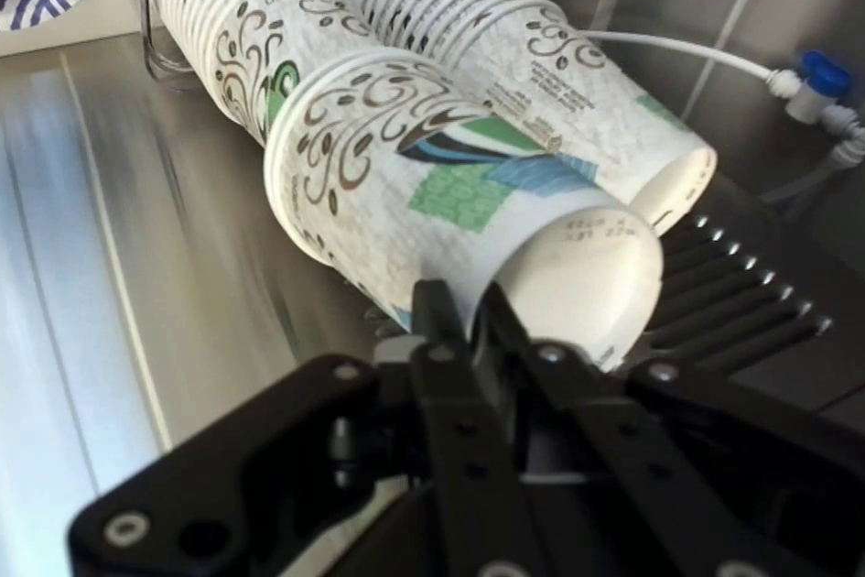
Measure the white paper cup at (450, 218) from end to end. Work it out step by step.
Actual span ≈ 13.5 cm
Edges: (288, 98), (627, 350)
Span in the image = √((627 - 288)² + (350 - 98)²) = 422 px
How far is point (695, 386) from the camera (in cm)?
11.5
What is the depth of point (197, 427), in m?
0.288
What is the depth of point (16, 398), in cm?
28.9
